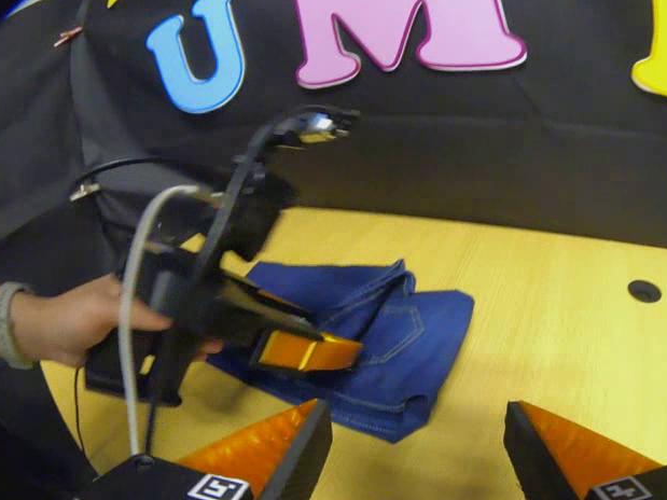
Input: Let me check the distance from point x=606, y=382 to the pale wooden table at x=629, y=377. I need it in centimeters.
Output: 3.2 cm
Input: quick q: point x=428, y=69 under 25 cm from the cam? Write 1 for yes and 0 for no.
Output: 0
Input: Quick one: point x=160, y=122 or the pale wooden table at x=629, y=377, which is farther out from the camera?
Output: Point x=160, y=122
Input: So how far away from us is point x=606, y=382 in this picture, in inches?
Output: 10.3 in
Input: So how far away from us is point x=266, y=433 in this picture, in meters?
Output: 0.115 m
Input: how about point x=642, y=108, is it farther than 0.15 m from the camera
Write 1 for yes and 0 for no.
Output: 1
